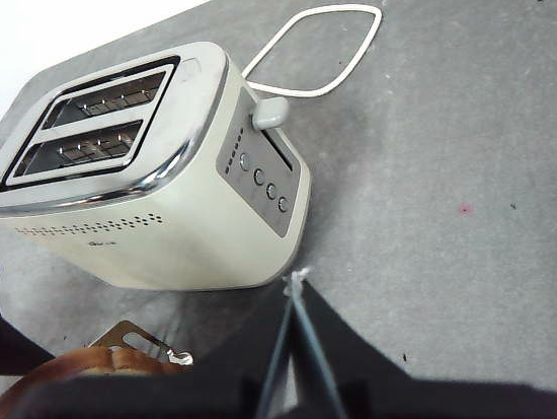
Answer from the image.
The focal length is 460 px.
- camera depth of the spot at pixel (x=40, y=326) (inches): 22.4
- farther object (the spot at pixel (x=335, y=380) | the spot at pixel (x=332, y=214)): spot at pixel (x=332, y=214)
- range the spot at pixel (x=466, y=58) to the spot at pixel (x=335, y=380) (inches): 18.6
